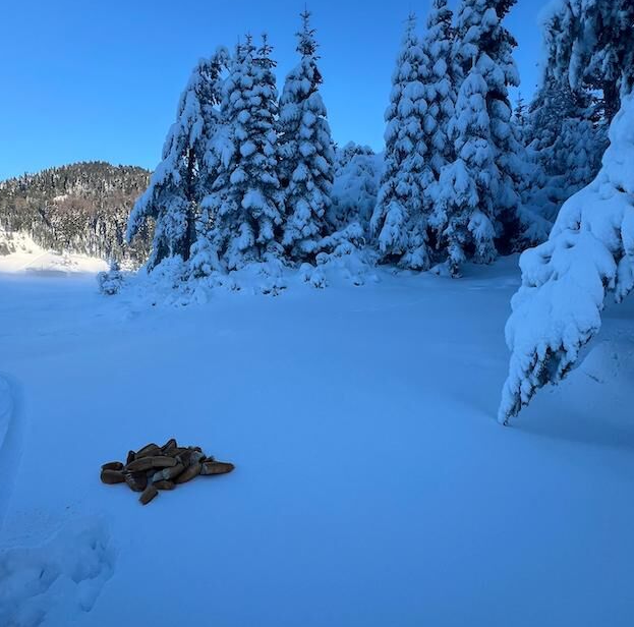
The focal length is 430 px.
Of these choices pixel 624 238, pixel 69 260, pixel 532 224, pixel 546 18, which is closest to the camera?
pixel 624 238

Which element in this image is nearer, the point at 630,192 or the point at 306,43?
the point at 630,192

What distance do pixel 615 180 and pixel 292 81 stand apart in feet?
54.0

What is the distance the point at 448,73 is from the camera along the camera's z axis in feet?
59.3

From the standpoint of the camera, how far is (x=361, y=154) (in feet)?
77.1

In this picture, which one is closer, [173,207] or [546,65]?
[546,65]

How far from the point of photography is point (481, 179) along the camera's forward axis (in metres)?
15.3

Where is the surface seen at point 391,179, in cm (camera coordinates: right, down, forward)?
(294, -533, 1736)

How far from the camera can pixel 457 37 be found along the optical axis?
55.7 feet

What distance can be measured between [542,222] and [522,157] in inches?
197

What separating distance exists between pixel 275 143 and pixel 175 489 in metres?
15.9

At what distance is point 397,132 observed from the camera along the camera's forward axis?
56.4 ft

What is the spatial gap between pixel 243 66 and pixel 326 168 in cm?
518

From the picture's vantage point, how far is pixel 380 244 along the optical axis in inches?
662

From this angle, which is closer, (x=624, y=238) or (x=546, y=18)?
(x=624, y=238)

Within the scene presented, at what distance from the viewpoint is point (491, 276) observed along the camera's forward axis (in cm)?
1637

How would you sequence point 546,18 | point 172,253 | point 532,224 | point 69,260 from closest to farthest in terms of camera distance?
point 546,18 → point 532,224 → point 172,253 → point 69,260

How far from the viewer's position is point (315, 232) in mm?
17755

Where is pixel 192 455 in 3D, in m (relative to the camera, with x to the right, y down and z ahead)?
(-1.41, 1.61, 4.75)

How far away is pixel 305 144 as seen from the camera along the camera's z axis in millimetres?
17609

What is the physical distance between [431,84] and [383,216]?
5444 millimetres

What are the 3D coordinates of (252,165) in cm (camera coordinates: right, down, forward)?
(-263, -598, 1738)

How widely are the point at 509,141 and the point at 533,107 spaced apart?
1239cm
